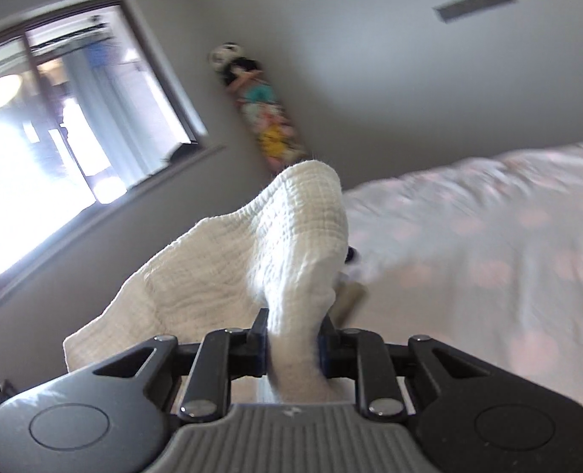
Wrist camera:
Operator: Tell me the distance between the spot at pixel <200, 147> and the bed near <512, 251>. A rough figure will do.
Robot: It comes to 1.9 meters.
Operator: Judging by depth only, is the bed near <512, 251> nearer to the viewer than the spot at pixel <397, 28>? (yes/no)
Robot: Yes.
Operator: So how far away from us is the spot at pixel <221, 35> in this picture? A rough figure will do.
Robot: About 2.0 meters.
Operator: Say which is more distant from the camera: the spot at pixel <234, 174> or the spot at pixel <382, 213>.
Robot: The spot at pixel <234, 174> is further.
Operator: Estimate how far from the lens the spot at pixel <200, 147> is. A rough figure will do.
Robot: It's 1.9 meters away.
